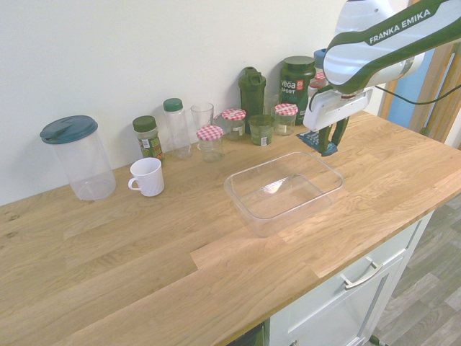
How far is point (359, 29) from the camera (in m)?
0.530
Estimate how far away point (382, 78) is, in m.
0.485
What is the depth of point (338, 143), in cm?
74.7
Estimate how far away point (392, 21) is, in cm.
38.9
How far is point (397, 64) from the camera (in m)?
0.476
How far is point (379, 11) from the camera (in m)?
0.502
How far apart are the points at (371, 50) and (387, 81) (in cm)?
10.8
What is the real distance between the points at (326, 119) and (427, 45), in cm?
28.4
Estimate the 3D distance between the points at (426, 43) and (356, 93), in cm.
24.9
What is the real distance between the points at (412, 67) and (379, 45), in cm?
13.2
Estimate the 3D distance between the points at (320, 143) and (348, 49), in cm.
30.7
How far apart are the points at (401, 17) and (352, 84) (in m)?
0.115
